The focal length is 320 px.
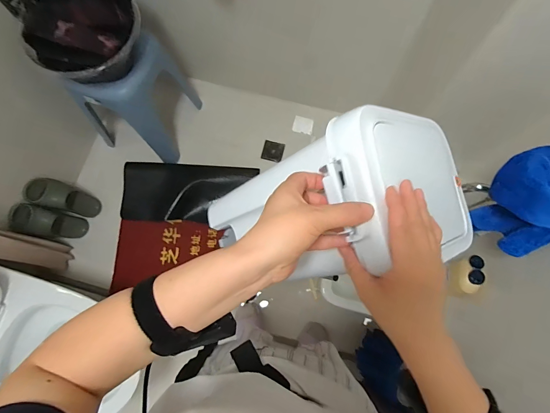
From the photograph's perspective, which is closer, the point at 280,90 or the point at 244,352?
the point at 244,352

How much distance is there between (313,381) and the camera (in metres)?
0.407

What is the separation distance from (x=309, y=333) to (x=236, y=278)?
1.088 metres

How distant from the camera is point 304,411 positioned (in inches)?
11.62

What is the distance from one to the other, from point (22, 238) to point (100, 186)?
1.193 ft

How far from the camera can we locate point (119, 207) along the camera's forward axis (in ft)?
4.828

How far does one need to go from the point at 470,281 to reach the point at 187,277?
671 millimetres

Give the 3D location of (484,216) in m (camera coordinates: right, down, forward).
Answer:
(0.411, 0.020, 0.606)

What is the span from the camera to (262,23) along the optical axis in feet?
4.041

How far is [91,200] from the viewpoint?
1.367m

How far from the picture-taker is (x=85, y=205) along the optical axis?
1362mm

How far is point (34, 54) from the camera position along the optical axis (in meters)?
0.959

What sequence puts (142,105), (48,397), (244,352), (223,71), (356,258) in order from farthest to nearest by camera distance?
(223,71) > (142,105) > (244,352) > (356,258) > (48,397)

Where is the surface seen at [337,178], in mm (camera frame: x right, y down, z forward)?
(63, -28, 310)

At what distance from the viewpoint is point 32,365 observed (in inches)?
10.25

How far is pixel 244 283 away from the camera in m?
0.275

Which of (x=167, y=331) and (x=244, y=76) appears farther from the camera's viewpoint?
(x=244, y=76)

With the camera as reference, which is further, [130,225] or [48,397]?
[130,225]

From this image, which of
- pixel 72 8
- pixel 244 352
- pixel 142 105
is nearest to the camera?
pixel 244 352

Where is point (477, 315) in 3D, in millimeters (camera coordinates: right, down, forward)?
(514, 275, 782)

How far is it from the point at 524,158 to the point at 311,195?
41.6cm

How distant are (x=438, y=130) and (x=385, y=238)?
0.758 ft

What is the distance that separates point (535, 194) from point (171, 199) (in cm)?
128.7
